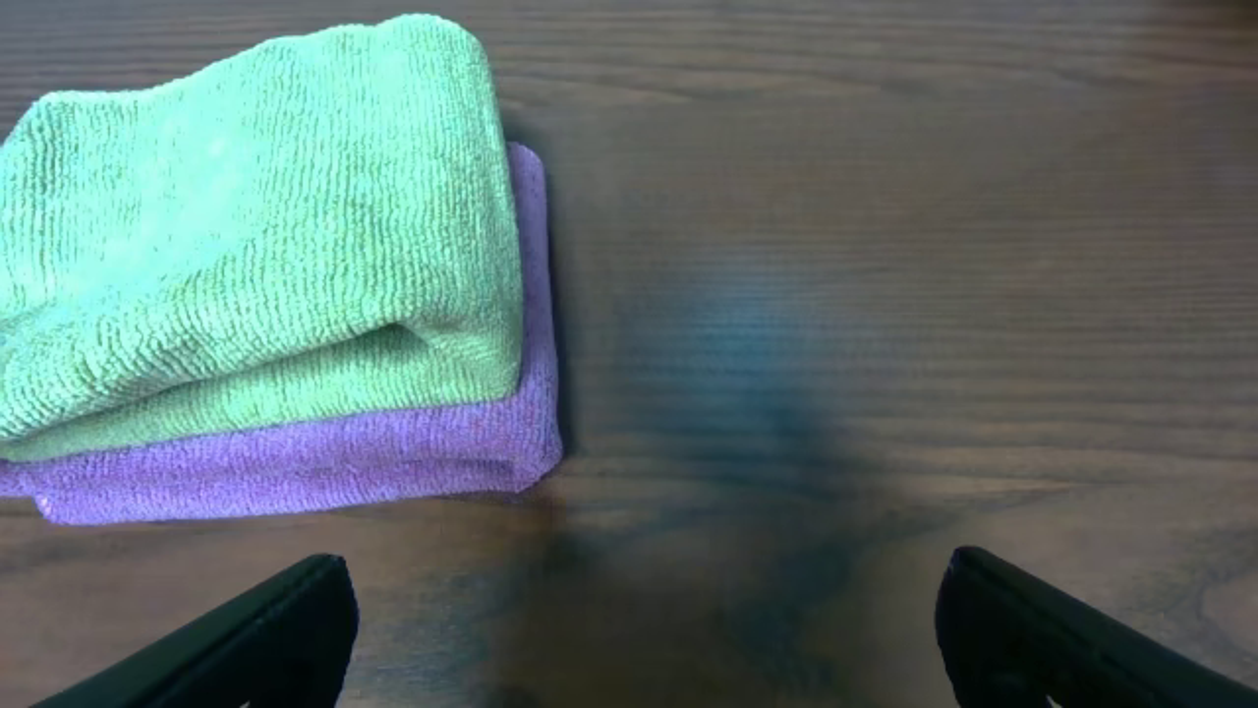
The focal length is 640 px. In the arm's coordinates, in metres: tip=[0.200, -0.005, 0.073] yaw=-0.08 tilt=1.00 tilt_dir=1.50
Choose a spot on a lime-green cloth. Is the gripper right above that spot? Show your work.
Lime-green cloth: pixel (260, 244)
Spot straight below the gripper: (629, 650)
Error right in the image: about -0.079 m
Error up in the image: about 0.069 m
Image right, in the arm's axes = (cos(yaw), sin(yaw)) = (cos(-0.08), sin(-0.08)) = (0.997, -0.080)
Image up, in the arm's axes = (-sin(yaw), cos(yaw)) = (0.080, 0.997)
Move = error right * image right + error up * image up = -0.079 * (0.997, -0.080) + 0.069 * (0.080, 0.997) = (-0.073, 0.075) m
New position = tip + move = (0.200, -0.005) + (-0.073, 0.075) = (0.127, 0.070) m
Length of the move = sqrt((-0.073)^2 + 0.075^2) = 0.105 m
Lined up (within 0.02 m)? 0.105 >= 0.02, so no
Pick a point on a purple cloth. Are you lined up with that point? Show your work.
Purple cloth: pixel (382, 455)
Spot straight below the gripper: (629, 650)
Error right in the image: about -0.066 m
Error up in the image: about 0.044 m
Image right, in the arm's axes = (cos(yaw), sin(yaw)) = (cos(-0.08), sin(-0.08)) = (0.997, -0.080)
Image up, in the arm's axes = (-sin(yaw), cos(yaw)) = (0.080, 0.997)
Move = error right * image right + error up * image up = -0.066 * (0.997, -0.080) + 0.044 * (0.080, 0.997) = (-0.062, 0.049) m
New position = tip + move = (0.200, -0.005) + (-0.062, 0.049) = (0.138, 0.044) m
Length of the move = sqrt((-0.062)^2 + 0.049^2) = 0.079 m
Lined up (within 0.02 m)? 0.079 >= 0.02, so no
